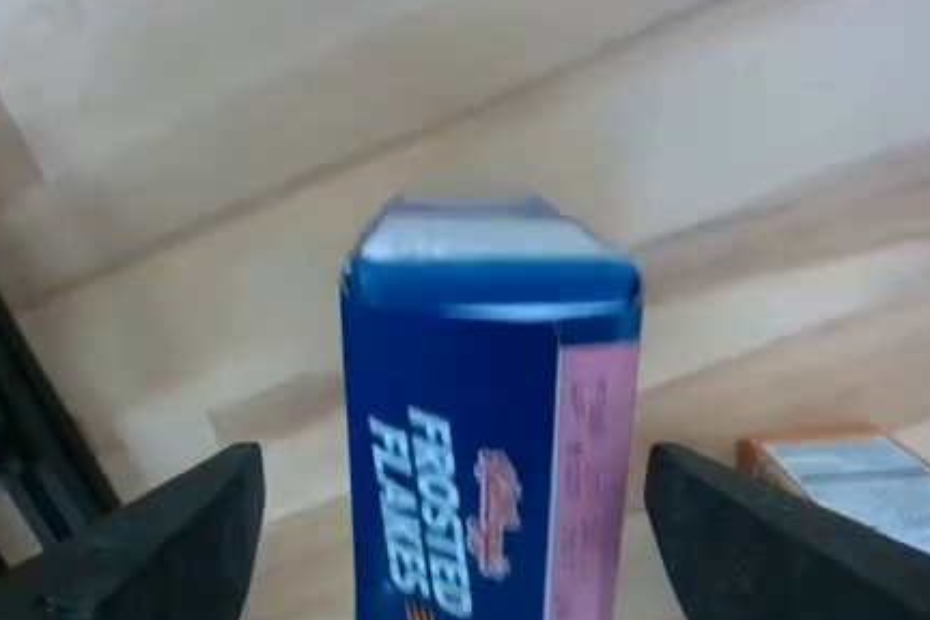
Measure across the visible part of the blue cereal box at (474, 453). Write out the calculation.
Physical size ≈ 3.9 cm
Edges: (349, 453), (627, 453)
Size in pixels = 627 − 349 = 278 px
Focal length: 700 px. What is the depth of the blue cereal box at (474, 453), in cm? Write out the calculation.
Depth = focal length × physical size / size in pixels = 700 × 3.9 / 278 = 9.8 cm
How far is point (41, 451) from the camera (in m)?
0.221
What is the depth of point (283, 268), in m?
0.219
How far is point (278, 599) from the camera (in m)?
0.258
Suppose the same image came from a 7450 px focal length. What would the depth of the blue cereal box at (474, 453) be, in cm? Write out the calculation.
Depth = focal length × physical size / size in pixels = 7450 × 3.9 / 278 = 104.5 cm
